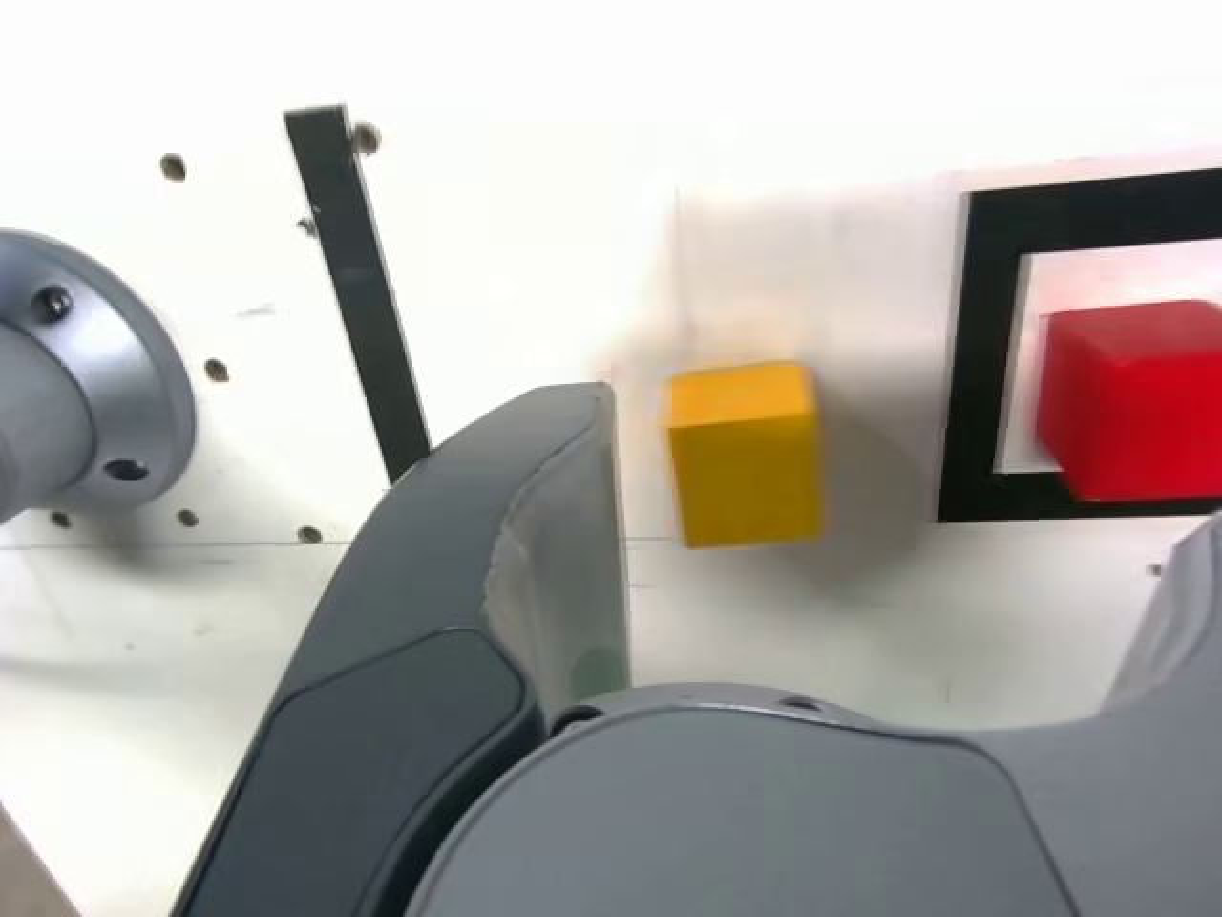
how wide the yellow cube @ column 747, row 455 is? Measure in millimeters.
41 millimeters, roughly.

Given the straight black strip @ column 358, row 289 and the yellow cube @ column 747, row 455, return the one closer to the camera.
The yellow cube, by the look of it.

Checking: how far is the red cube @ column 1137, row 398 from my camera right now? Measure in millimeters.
Approximately 180 millimeters.

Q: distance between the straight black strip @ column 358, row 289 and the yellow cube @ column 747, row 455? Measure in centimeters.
Estimated: 13.5 centimeters.

